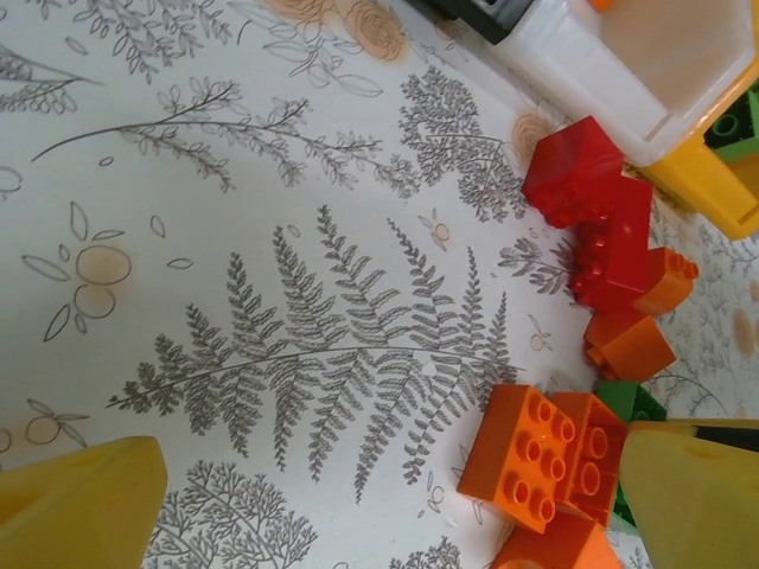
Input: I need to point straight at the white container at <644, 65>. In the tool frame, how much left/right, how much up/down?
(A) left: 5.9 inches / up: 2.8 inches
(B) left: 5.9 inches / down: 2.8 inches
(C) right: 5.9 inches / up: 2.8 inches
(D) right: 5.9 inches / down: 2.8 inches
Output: C
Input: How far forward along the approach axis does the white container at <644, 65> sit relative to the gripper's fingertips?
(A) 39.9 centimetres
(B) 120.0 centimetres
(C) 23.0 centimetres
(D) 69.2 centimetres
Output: C
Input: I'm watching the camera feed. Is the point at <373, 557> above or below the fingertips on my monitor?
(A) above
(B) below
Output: B
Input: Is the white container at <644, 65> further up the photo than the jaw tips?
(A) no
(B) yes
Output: B
